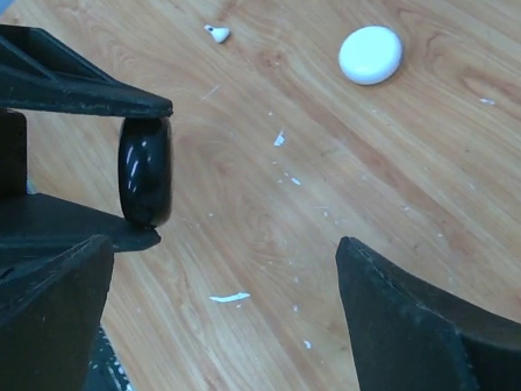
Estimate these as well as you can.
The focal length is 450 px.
[request] Find the left/right offset of the white earbud at pixel (219, 34) relative to the tips of the gripper. Give it in cm. Return JSON. Positive means right.
[reply] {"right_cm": -1.7}
[request] Along the gripper's pointing direction, would the white earbud at pixel (219, 34) lie beyond a 46 centimeters advance? Return JSON.
[reply] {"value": false}
